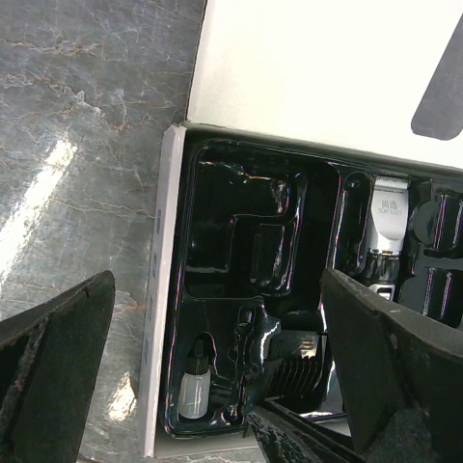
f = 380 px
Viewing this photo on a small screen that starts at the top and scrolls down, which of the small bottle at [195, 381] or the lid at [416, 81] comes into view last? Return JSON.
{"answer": "the small bottle"}

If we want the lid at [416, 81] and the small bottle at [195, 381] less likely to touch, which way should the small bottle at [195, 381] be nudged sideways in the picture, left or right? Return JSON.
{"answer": "left"}

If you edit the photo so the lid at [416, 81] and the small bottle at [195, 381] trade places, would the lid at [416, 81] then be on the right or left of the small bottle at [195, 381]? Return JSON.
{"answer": "left"}

